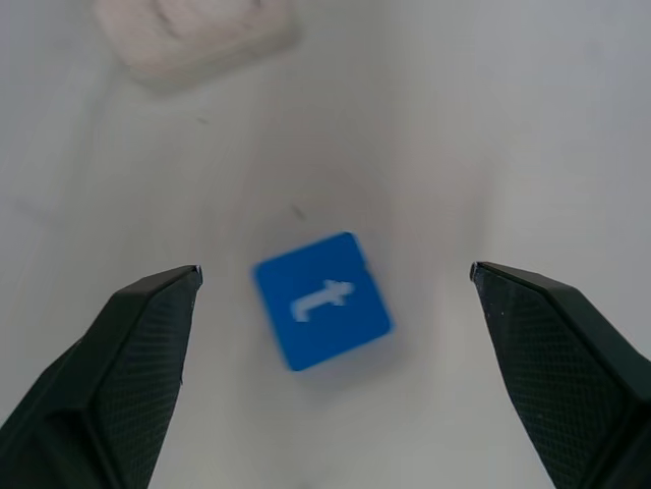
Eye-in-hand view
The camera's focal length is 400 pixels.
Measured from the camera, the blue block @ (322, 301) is 115 mm away.
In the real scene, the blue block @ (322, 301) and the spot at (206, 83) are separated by 95 mm, point to point.
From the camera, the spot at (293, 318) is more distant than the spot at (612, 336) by 47 mm.
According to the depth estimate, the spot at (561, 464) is 69 mm from the camera.
